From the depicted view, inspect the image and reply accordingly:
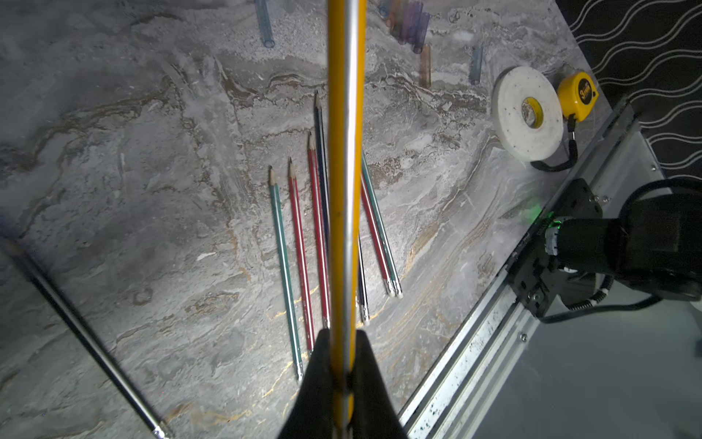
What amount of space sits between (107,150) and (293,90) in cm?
16.0

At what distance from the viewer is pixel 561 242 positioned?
0.31 metres

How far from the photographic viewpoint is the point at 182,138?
0.21 meters

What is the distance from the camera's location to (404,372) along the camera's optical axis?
26.0cm

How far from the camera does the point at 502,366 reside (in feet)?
0.97

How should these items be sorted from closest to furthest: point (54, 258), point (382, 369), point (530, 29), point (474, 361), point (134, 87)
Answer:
1. point (54, 258)
2. point (134, 87)
3. point (382, 369)
4. point (474, 361)
5. point (530, 29)

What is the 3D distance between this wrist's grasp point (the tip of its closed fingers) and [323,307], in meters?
0.15

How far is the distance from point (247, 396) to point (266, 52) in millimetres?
293

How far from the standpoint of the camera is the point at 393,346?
0.26 meters

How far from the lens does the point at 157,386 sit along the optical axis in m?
0.19

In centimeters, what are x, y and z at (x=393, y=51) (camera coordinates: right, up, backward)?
(5.5, 16.8, -28.2)

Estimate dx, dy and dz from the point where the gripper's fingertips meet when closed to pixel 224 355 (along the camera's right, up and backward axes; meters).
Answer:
(-0.103, -0.066, -0.113)

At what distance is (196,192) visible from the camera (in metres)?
0.21

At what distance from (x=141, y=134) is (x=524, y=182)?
0.43 meters

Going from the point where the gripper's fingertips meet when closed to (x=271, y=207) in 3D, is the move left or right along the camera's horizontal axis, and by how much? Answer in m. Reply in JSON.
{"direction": "left", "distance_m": 0.069}

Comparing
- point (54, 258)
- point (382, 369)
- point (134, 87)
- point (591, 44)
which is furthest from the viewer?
point (591, 44)

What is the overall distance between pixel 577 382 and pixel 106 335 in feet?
1.75

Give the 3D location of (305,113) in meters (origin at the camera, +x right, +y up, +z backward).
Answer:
(-0.040, 0.088, -0.245)

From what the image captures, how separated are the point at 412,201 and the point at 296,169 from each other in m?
0.13

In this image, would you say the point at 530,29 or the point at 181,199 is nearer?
the point at 181,199

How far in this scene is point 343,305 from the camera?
0.07 m

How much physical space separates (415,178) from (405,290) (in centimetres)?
11.7

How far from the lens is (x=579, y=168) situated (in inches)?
14.72

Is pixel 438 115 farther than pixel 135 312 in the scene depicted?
Yes

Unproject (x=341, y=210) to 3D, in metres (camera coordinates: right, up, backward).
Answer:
(-0.001, -0.001, -0.065)

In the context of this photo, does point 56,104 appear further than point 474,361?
No

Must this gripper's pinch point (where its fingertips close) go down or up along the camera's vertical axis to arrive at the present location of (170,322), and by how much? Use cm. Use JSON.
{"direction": "down", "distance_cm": 3.6}
